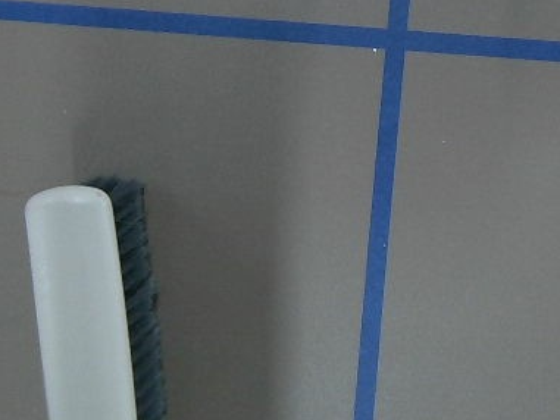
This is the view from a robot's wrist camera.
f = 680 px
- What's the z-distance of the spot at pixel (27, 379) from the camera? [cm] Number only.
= 37.0
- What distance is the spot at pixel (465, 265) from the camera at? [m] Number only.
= 0.336
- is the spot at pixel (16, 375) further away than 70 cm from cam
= No.
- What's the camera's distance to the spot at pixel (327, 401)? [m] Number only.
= 0.351
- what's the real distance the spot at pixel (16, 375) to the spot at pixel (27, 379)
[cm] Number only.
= 0.6
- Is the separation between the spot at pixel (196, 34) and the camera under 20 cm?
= No.
